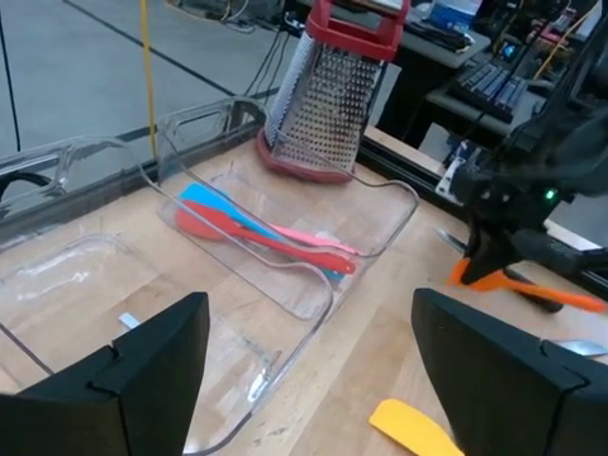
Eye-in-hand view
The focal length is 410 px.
- pixel (x=522, y=409) vs pixel (x=527, y=331) nearer: pixel (x=522, y=409)
- pixel (x=374, y=255)/pixel (x=417, y=198) farther from lens: pixel (x=417, y=198)
- pixel (x=582, y=96) camera range (cm): 42.3
- distance from camera to pixel (x=476, y=127) (cm): 93.7
- pixel (x=196, y=63) depth estimate (cm): 323.1
